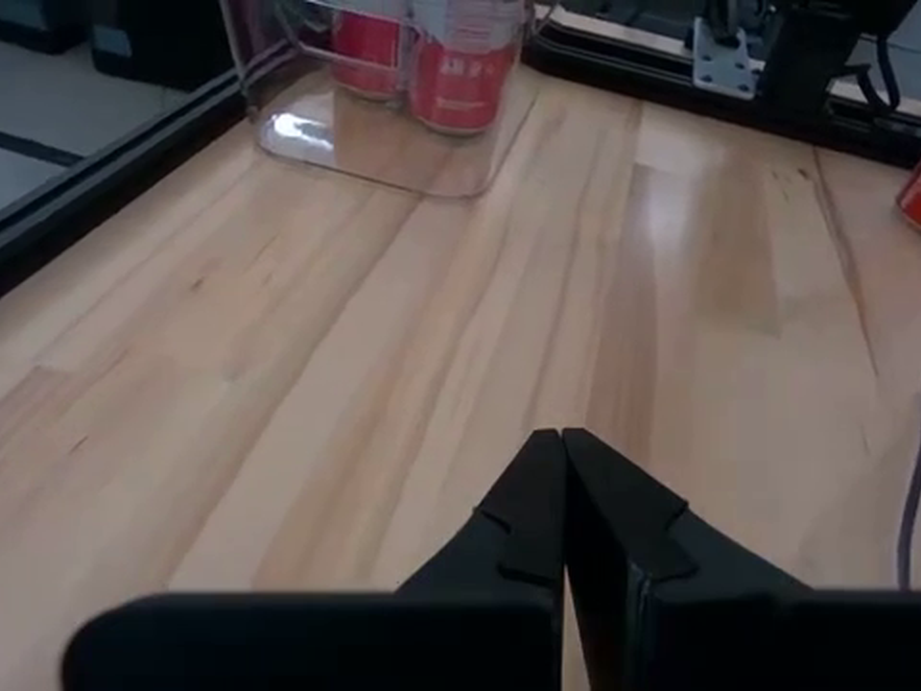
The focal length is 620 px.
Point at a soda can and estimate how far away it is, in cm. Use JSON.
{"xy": [467, 45], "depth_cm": 35.8}
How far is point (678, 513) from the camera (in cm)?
7.3
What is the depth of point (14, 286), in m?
0.26
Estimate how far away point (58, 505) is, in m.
0.20
